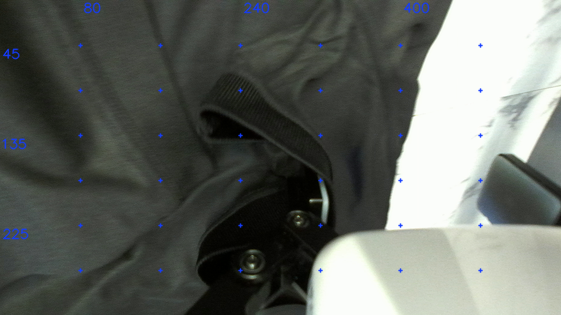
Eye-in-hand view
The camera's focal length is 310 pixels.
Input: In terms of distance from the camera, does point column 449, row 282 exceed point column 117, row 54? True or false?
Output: false
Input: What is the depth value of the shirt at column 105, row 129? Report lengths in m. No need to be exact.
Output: about 0.14 meters
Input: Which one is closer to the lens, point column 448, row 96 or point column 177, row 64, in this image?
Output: point column 177, row 64
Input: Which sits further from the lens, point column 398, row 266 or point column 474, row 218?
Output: point column 474, row 218
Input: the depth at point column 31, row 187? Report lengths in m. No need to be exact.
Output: about 0.12 meters
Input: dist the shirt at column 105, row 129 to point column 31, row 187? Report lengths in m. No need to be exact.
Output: about 0.04 meters
